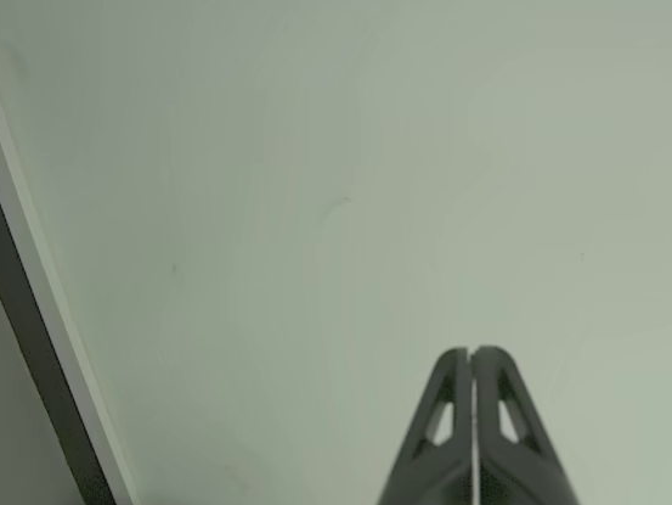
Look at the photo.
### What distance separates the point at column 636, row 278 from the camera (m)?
~0.555 metres.

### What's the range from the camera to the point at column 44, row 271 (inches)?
~26.9 inches.

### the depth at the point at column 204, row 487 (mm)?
~787 millimetres.

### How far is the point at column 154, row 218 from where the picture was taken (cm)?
~64.2 centimetres.

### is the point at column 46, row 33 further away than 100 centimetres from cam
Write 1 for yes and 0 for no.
0

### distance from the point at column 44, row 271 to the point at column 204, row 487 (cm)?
~32.8 centimetres.

